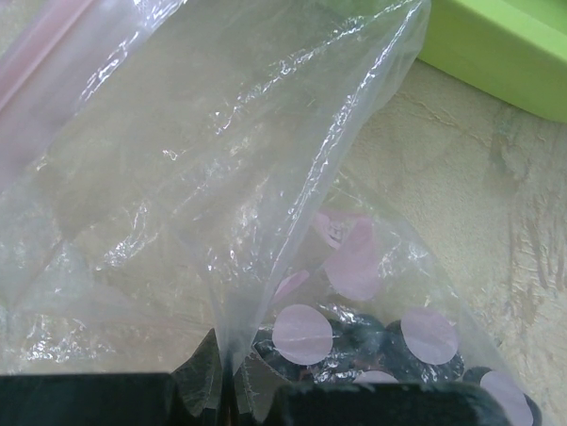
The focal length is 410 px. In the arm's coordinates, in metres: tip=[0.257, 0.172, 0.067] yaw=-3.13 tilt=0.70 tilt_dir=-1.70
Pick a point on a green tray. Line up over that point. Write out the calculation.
Green tray: at (536, 51)
Going straight down, the gripper lands at: (213, 299)
Error right in the image ≈ 0.105 m
Error up in the image ≈ 0.098 m
Image right, in the arm's axes = (cos(yaw), sin(yaw)) = (cos(-3.13), sin(-3.13)) = (-1.000, -0.012)
Image up, in the arm's axes = (-sin(yaw), cos(yaw)) = (0.012, -1.000)
Move = error right × image right + error up × image up = 0.105 × (-1.000, -0.012) + 0.098 × (0.012, -1.000) = (-0.104, -0.099) m
Goal = tip + move = (0.257, 0.172) + (-0.104, -0.099) = (0.153, 0.073) m
Length of the move = √((-0.104)² + (-0.099)²) = 0.144 m
Lined up before the move (within 0.02 m)? 0.144 ≥ 0.02, so no
